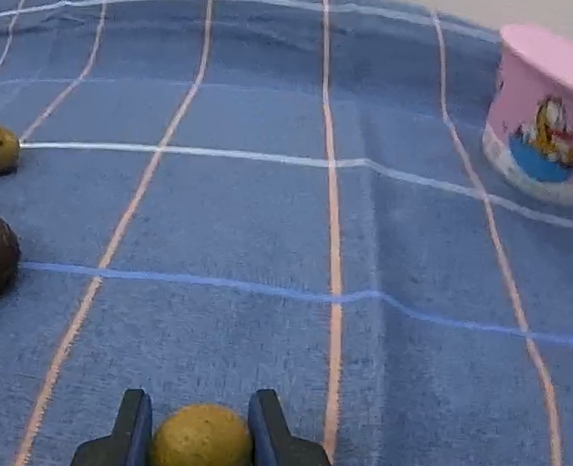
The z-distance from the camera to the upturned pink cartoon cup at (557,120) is 22 cm.
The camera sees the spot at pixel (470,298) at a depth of 18 cm.
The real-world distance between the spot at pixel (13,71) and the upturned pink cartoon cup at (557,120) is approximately 39 cm.
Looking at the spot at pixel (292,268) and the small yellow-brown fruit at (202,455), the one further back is the spot at pixel (292,268).
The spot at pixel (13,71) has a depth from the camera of 31 cm.
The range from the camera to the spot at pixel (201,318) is 15 cm.
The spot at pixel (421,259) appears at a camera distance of 20 cm.
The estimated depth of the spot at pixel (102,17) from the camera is 33 cm.
